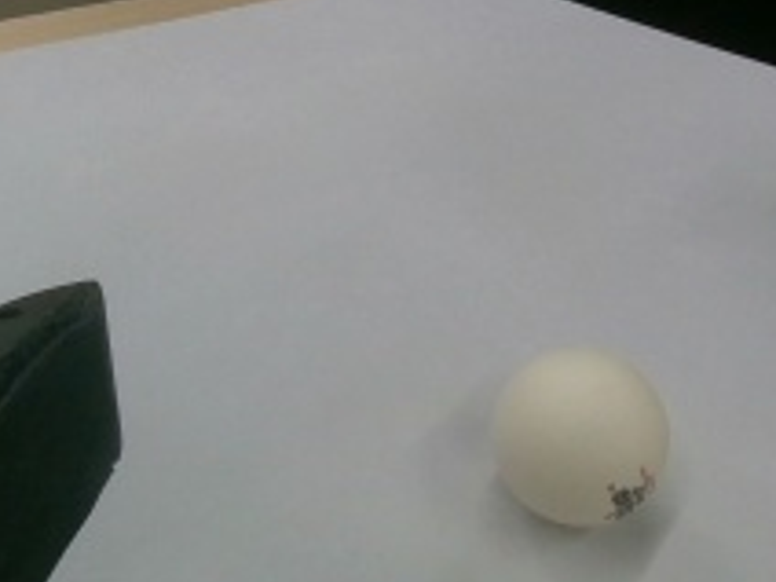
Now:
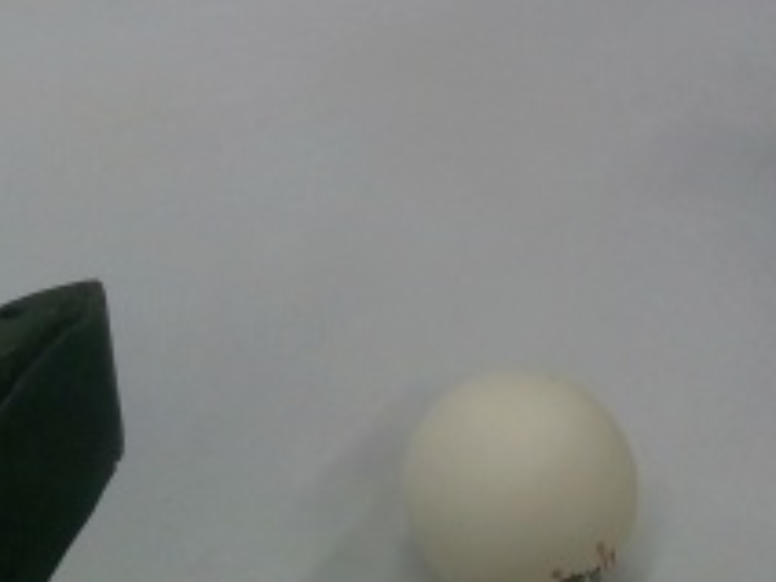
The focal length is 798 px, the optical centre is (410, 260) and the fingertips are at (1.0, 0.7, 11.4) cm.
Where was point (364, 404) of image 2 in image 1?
[448, 388]
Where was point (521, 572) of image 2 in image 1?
[583, 488]
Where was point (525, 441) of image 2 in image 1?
[585, 390]
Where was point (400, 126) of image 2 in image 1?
[463, 178]
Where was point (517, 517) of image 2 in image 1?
[582, 445]
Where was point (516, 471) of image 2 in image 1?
[580, 412]
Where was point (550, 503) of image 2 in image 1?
[606, 435]
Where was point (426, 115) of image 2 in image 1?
[484, 170]
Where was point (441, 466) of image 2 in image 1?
[522, 410]
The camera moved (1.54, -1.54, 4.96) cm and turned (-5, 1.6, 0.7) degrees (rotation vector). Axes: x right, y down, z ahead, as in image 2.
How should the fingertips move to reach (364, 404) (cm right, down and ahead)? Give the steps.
In image 1: (448, 388)
Lens distortion: small
With the camera's turn undone = (448, 388) rotated by (5, -1.6, -0.7) degrees = (427, 317)
Parallax in y = 317 - 404 = -87 px
Pixels from centre = 317 - 260 = 57 px
Depth = (focal length * move down - pixels from centre * move ahead) / parallax = (798 * (-1.54) - 57 * 4.96) / (-87) = (-1228.92 - 282.72) / (-87) = -1511.64 / (-87) = 17.4 cm
Right of the camera = (x - centre x) * depth / focal length = (364 - 410) * 17.4 / 798 = -1.0 cm
Down from the camera = (y - centre y) * depth / focal length = (404 - 260) * 17.4 / 798 = 3.1 cm
From the fingertips = (right, down, depth) - fingertips = (-1.0, 3.1, 17.4) - (1.0, 0.7, 11.4) = (-2.0, 2.4, 6.0) cm
Between the fingers? no
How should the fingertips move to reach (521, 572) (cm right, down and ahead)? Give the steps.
In image 1: (583, 488)
Lens distortion: small
With the camera's turn undone = (583, 488) rotated by (5, -1.6, -0.7) degrees = (559, 411)
Parallax in y = 411 - 572 = -161 px
Pixels from centre = 411 - 260 = 151 px
Depth = (focal length * move down - pixels from centre * move ahead) / parallax = (798 * (-1.54) - 151 * 4.96) / (-161) = (-1228.92 - 748.96) / (-161) = -1977.88 / (-161) = 12.3 cm
Right of the camera = (x - centre x) * depth / focal length = (521 - 410) * 12.3 / 798 = 1.7 cm
Down from the camera = (y - centre y) * depth / focal length = (572 - 260) * 12.3 / 798 = 4.8 cm
From the fingertips = (right, down, depth) - fingertips = (1.7, 4.8, 12.3) - (1.0, 0.7, 11.4) = (0.7, 4.1, 0.9) cm
Between the fingers? no
